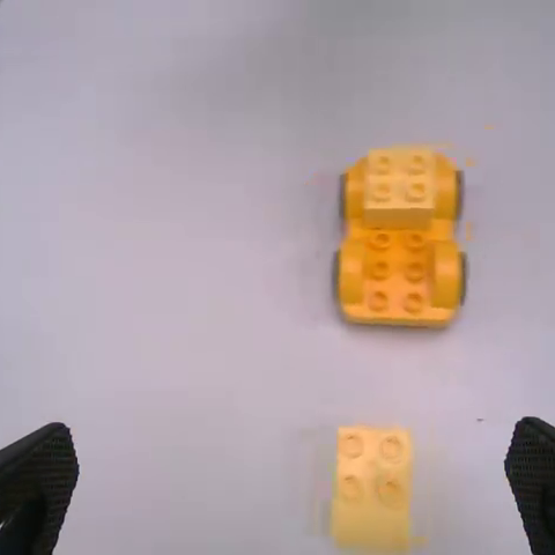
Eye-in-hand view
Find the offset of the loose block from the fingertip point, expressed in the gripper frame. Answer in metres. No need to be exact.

right by 0.03 meters / down by 0.08 meters / forward by 0.06 meters

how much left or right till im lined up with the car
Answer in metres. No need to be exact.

right by 0.05 meters

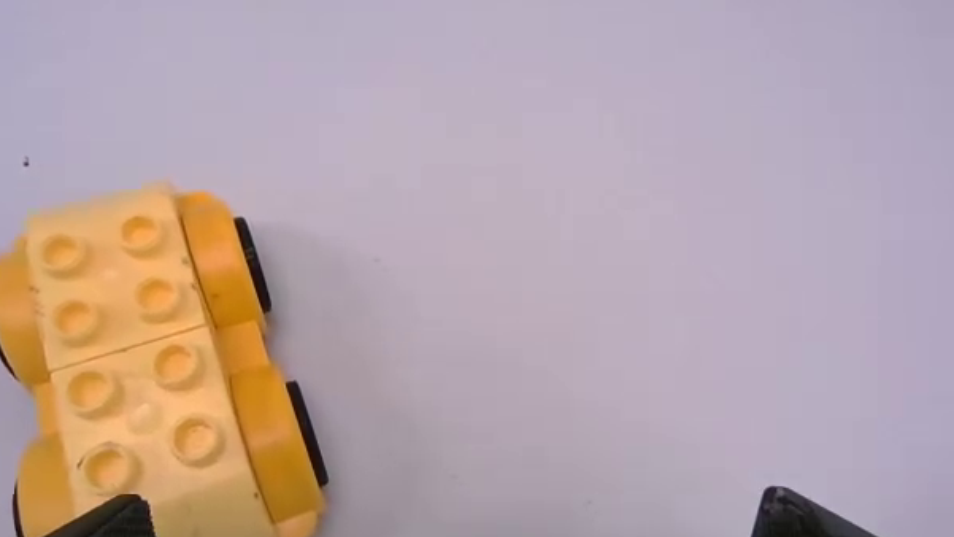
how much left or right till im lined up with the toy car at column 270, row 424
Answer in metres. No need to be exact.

left by 0.04 meters

